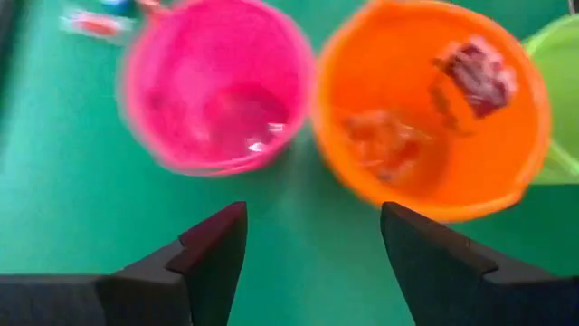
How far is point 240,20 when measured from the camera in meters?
0.261

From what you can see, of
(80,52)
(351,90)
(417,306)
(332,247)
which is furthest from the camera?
(80,52)

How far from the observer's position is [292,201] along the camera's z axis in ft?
1.062

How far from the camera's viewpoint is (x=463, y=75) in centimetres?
25.6

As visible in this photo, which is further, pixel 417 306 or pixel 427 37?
pixel 427 37

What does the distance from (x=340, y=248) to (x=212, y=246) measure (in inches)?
10.39

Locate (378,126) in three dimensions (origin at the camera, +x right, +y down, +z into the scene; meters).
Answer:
(0.097, -0.044, 0.324)

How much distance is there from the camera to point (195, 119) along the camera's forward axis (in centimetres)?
33.8

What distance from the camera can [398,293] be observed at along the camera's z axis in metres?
0.307

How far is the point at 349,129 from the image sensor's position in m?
0.322

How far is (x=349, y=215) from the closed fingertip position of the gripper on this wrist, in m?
0.222

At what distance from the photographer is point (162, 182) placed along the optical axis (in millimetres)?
324

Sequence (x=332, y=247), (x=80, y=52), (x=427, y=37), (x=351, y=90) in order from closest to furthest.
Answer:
(x=427, y=37) < (x=351, y=90) < (x=332, y=247) < (x=80, y=52)

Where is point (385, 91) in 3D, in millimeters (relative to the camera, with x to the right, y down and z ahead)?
(99, -78, 306)

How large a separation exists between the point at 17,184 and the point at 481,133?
1.555 feet

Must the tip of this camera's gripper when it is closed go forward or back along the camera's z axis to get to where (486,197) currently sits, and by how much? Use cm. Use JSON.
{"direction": "forward", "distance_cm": 8.5}

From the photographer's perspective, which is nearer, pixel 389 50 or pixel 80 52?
pixel 389 50

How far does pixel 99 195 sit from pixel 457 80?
38.2cm

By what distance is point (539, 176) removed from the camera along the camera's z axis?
0.824 ft

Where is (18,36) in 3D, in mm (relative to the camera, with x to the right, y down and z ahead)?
(-333, -157, 355)

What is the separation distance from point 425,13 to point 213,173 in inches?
8.07

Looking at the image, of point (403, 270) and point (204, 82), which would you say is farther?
point (204, 82)

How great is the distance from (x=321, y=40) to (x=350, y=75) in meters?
0.126

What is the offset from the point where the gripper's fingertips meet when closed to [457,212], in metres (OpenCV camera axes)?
(0.097, 0.011, 0.079)

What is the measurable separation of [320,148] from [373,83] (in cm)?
9.0

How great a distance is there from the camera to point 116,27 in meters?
0.360

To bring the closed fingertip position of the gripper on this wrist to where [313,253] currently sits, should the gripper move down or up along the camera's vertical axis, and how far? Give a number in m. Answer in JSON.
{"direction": "down", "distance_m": 0.074}
